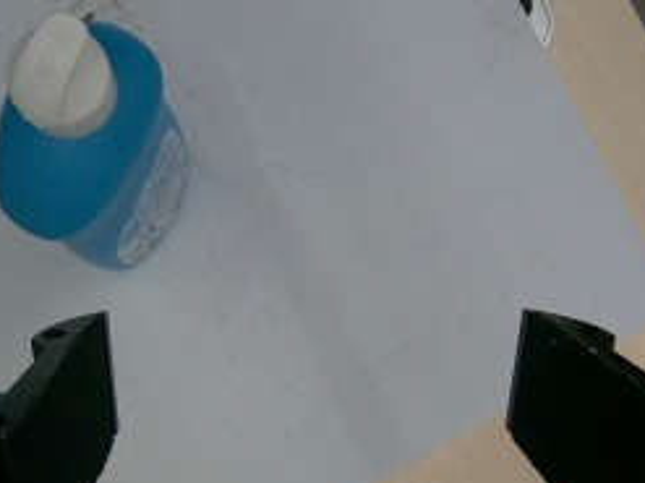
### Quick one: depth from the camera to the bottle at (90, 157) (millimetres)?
200 mm

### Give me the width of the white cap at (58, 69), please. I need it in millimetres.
32 mm

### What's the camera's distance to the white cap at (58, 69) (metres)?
0.171 m

